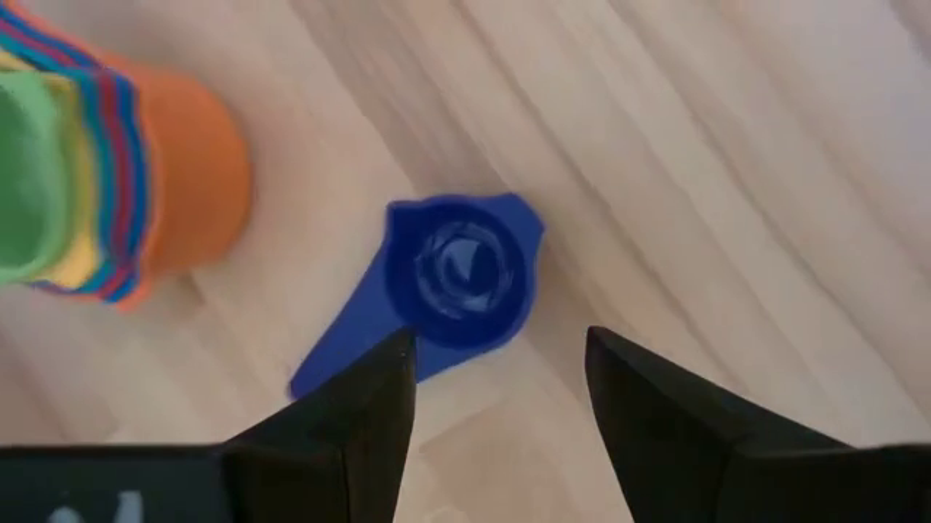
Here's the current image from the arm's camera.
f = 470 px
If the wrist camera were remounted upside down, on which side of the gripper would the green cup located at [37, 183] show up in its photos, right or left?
right

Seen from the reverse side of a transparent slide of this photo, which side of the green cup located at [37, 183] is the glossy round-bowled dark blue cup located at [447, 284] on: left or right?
left

